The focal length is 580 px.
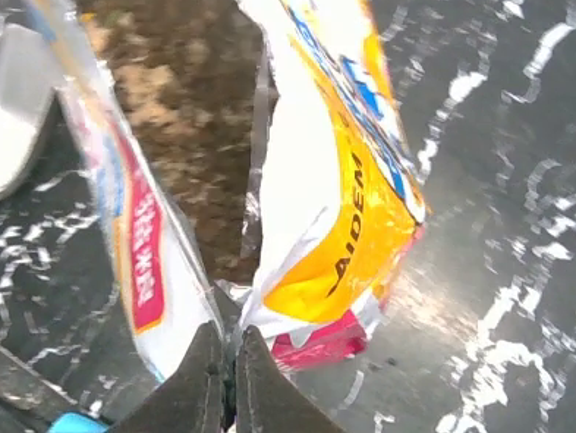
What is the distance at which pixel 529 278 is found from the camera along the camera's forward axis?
0.419 meters

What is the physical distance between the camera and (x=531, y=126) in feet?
1.439

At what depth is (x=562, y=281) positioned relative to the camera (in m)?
0.418

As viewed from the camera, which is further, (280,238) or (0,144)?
(0,144)

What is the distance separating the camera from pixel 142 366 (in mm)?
413

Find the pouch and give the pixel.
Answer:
[342, 197]

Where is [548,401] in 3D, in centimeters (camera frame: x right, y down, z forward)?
(18.1, 12.8, 40.4)

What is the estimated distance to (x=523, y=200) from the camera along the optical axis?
42.9 centimetres

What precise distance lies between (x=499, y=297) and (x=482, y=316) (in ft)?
0.058

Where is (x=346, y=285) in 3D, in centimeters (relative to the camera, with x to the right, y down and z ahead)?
(1.6, 2.0, 16.4)

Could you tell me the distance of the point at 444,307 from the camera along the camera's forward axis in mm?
417

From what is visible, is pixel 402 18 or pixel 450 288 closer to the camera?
pixel 450 288

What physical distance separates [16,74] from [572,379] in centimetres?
46.6

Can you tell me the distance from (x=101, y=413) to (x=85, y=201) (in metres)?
0.161

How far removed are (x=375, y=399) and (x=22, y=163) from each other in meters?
0.315

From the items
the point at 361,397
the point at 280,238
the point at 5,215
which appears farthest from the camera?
the point at 5,215

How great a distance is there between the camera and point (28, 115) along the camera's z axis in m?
0.442

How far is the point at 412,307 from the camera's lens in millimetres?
417
